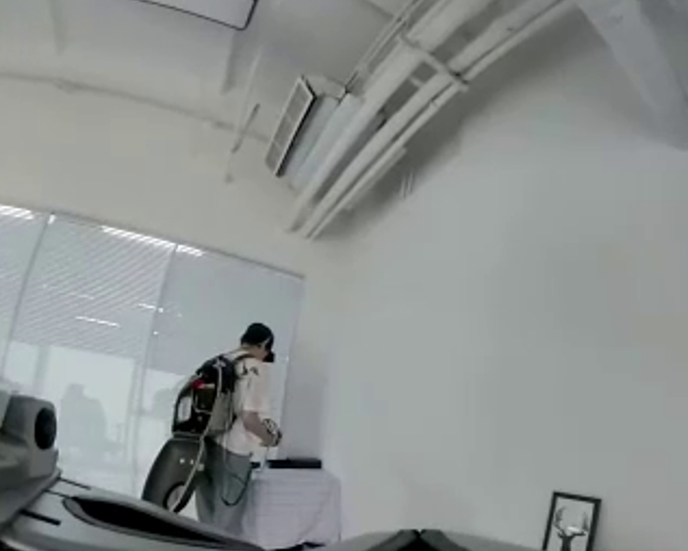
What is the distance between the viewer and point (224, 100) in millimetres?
2866

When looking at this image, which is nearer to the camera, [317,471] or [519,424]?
[519,424]

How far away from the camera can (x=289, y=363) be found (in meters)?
2.74

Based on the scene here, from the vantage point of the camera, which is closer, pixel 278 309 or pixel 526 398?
pixel 526 398

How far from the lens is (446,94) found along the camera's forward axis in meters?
1.61

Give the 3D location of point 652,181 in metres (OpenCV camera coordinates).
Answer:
(0.883, -0.359, 0.744)

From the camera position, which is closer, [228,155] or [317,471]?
[317,471]

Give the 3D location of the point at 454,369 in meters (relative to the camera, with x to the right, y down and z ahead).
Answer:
(0.459, 0.385, 1.277)

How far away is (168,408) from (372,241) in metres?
1.99

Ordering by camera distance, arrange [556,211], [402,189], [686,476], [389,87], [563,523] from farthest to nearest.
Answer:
[402,189] > [389,87] > [556,211] > [563,523] > [686,476]

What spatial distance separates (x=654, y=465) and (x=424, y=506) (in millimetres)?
976

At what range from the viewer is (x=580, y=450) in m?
0.66

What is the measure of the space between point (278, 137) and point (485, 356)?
6.693 feet

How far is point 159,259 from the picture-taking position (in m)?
2.67

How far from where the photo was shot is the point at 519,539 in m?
0.69

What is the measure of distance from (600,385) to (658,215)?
1.747 feet

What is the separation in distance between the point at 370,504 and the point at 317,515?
0.49 meters

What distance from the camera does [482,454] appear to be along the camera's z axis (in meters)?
0.97

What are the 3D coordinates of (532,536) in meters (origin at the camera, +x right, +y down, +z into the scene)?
(0.545, 0.766, 0.654)

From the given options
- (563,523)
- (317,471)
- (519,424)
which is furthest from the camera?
(317,471)

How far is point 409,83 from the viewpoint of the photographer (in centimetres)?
182.5

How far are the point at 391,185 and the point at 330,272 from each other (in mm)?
986

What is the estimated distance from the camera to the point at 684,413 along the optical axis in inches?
17.74
